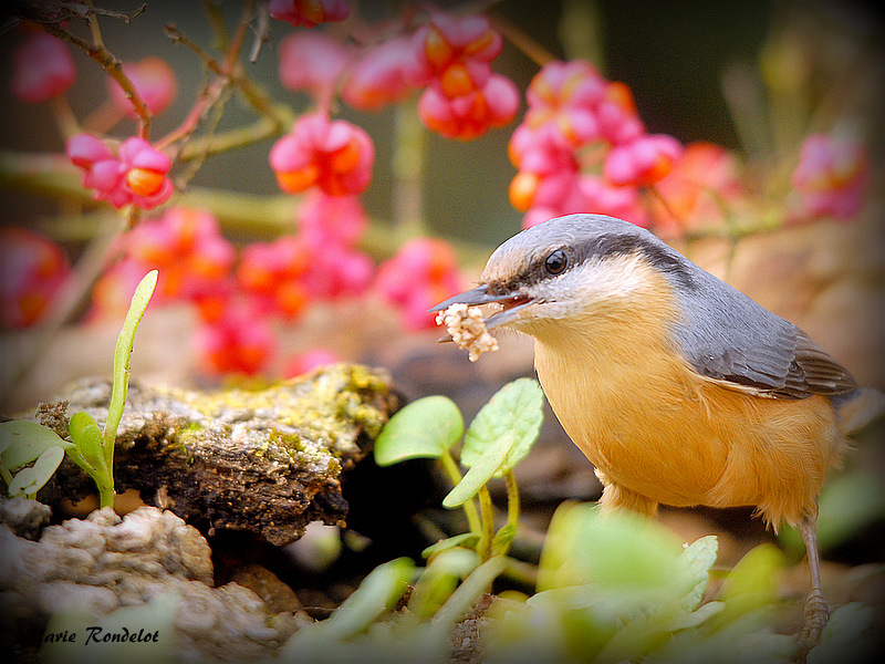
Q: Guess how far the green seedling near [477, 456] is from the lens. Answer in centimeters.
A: 16.2
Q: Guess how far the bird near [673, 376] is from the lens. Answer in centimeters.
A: 15.5
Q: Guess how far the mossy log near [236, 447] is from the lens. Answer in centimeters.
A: 15.1
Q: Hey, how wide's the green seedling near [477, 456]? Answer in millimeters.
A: 29
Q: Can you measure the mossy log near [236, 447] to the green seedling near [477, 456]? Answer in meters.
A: 0.042
